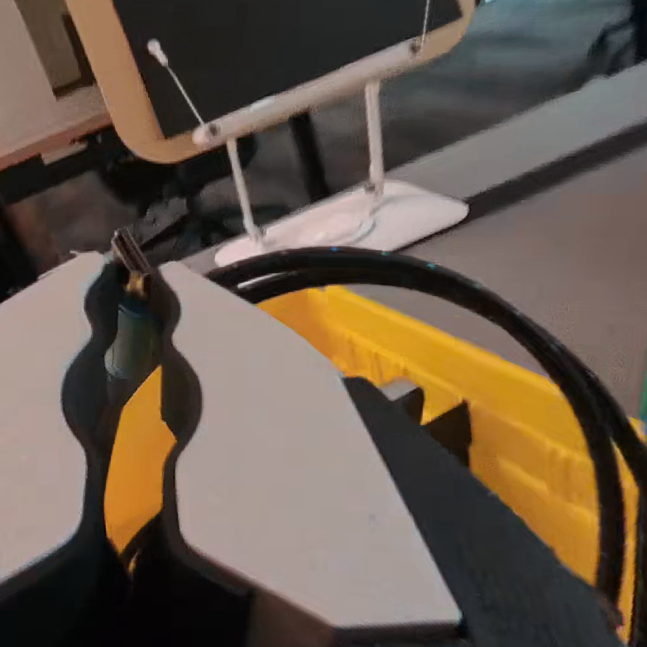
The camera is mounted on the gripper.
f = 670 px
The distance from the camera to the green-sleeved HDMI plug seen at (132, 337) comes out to 130 mm.
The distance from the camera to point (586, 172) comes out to 711 mm.
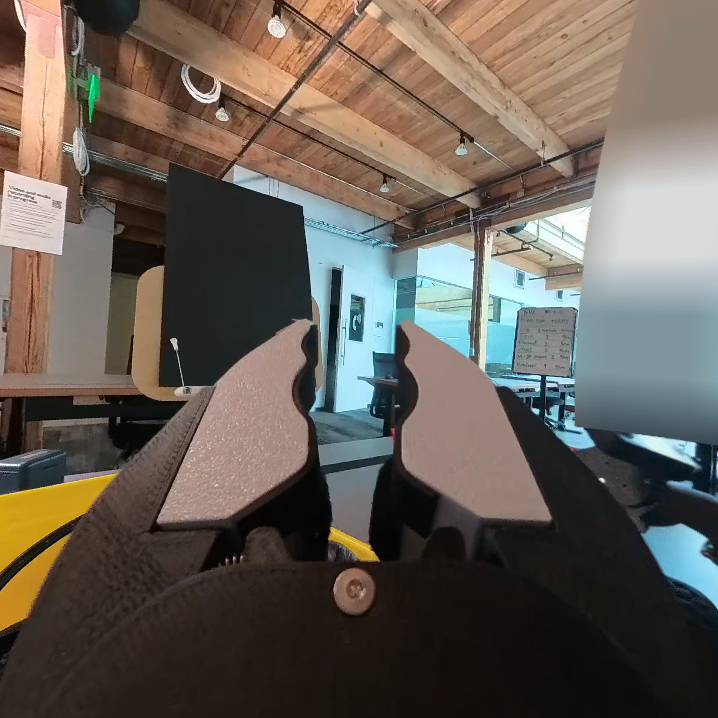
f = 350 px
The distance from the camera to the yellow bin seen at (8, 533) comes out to 286 mm.
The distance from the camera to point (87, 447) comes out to 3046 mm.
